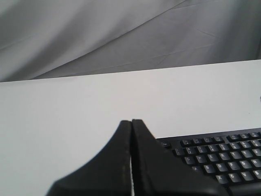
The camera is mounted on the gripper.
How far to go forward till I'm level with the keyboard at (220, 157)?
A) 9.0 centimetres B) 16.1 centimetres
B
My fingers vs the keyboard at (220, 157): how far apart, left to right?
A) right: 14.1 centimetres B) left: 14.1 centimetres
A
